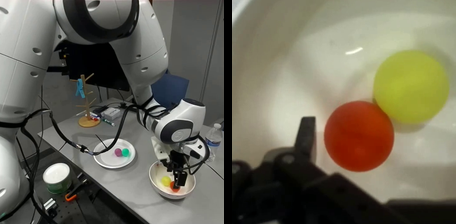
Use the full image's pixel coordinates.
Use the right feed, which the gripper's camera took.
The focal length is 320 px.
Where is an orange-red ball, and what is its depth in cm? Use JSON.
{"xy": [358, 136], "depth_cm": 17.0}
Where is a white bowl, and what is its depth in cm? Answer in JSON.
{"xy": [250, 12], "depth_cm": 13.4}
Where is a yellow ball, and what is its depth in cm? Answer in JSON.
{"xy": [412, 87], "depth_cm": 16.3}
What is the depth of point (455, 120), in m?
0.197
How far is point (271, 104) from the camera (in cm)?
18.7
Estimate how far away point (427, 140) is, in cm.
20.2
